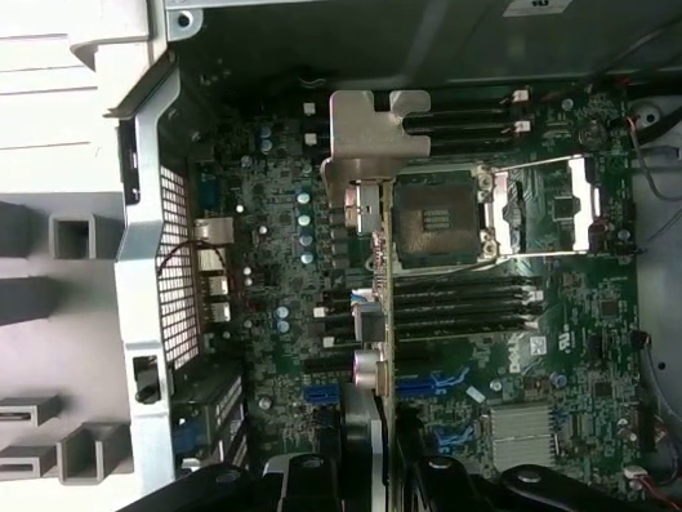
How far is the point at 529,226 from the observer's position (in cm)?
35.9

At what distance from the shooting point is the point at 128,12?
0.205m

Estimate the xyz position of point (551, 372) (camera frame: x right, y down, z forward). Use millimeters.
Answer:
(150, 83, 359)

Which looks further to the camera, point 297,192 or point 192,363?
point 297,192

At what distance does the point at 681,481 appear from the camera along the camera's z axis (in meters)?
0.361

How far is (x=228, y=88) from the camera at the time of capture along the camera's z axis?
31.9cm

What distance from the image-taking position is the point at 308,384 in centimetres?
35.4

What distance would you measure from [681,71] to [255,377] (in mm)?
352

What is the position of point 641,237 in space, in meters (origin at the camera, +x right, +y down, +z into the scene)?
(0.216, -0.013, 0.363)

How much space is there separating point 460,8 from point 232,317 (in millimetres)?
231

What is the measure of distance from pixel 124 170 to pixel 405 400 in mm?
241

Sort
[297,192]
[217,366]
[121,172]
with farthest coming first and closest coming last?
[297,192] → [217,366] → [121,172]

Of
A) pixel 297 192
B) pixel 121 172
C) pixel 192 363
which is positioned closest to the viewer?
pixel 121 172

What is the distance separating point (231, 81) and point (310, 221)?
100 mm

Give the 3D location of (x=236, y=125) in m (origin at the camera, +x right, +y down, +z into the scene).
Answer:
(-0.072, -0.090, 0.353)

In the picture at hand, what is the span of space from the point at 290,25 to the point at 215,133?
0.136 m

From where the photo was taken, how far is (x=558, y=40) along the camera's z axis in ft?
0.956

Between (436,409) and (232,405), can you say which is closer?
(232,405)

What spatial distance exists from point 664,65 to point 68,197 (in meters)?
0.412

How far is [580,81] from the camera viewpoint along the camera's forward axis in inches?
14.03

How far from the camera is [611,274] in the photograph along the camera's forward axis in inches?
14.21

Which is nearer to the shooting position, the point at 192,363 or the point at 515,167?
the point at 192,363

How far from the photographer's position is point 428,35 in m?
0.268
